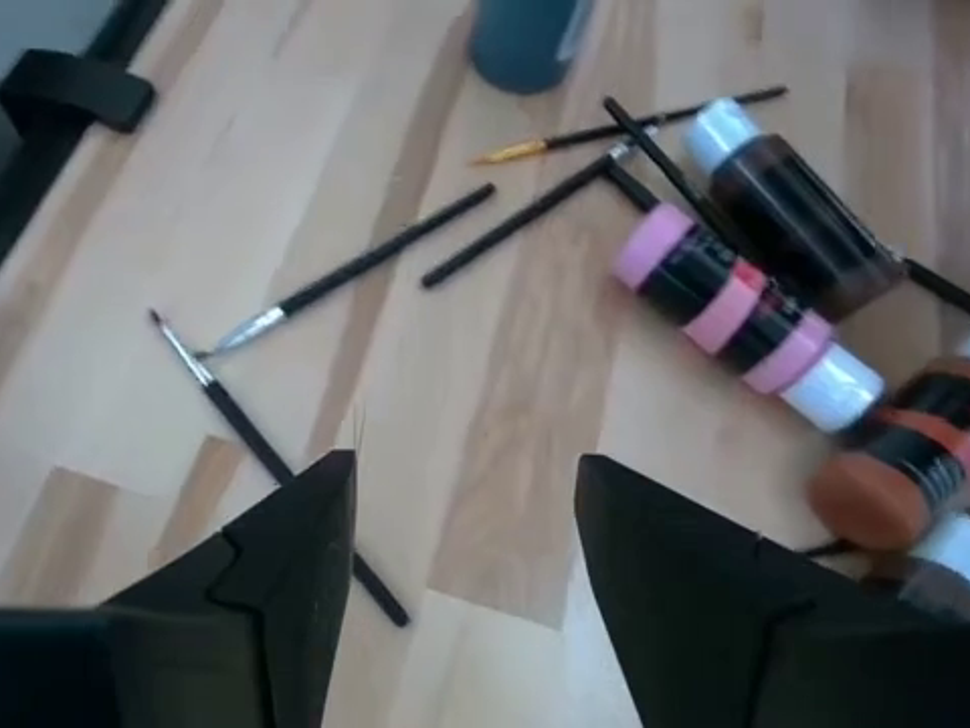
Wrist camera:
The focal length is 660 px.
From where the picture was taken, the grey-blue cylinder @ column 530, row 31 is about 27.0cm away.
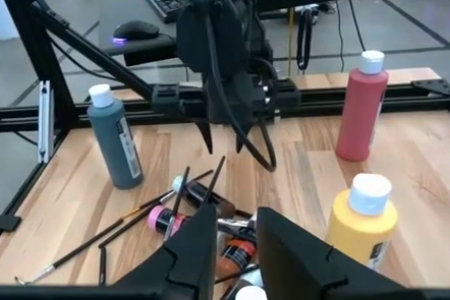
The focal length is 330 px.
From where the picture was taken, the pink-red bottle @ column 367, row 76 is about 44.0cm away.
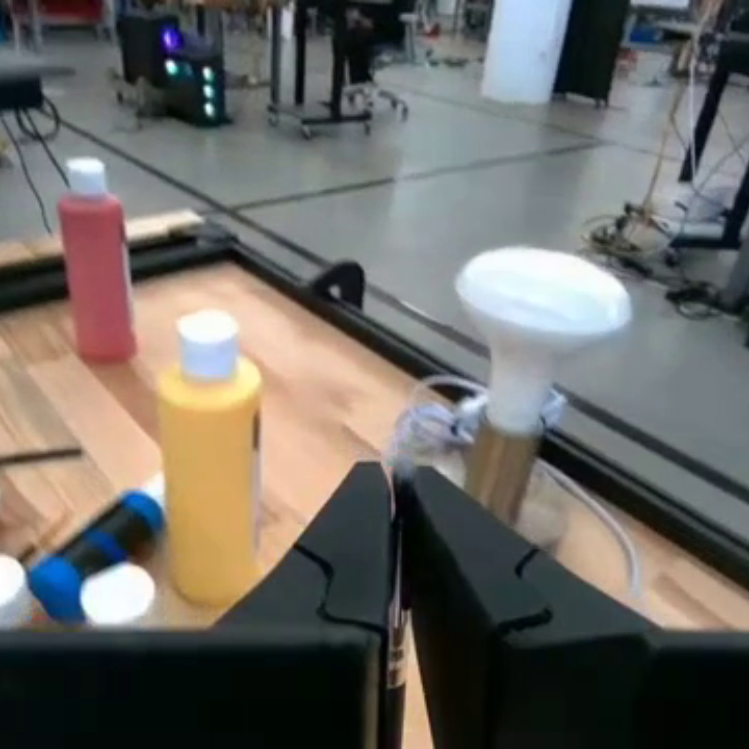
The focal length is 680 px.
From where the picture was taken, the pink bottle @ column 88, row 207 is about 51.0cm away.
